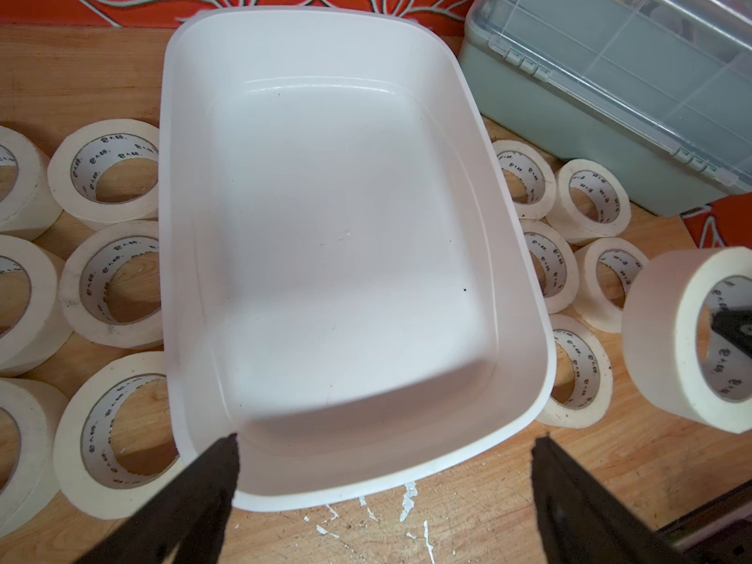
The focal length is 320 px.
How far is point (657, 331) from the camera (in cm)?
23.9
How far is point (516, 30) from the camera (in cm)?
37.5
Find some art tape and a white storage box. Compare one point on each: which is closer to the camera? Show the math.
Art tape: pixel (23, 206), depth: about 29.2 cm
White storage box: pixel (358, 330), depth: about 34.9 cm
Compare the depths: 29.2 < 34.9
Closer: art tape
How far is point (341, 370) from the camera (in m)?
0.333
